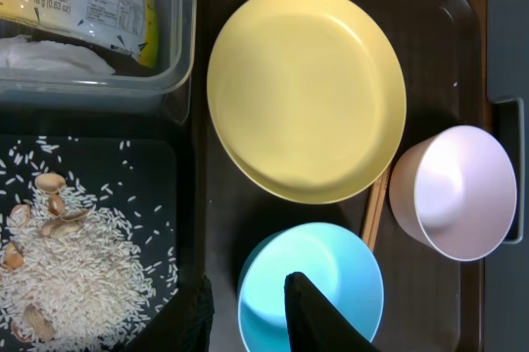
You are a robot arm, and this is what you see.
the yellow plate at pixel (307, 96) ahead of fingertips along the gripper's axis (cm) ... 21.9
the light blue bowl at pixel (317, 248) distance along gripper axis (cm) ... 15.2
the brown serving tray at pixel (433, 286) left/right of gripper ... right
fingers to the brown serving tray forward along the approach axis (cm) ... 17.2
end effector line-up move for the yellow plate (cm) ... right by 5.6 / up by 1.1
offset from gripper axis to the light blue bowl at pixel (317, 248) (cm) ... right by 6.4 / down by 10.7
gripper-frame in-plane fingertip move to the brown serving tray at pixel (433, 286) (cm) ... right by 19.4 / down by 17.3
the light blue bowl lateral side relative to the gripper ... right
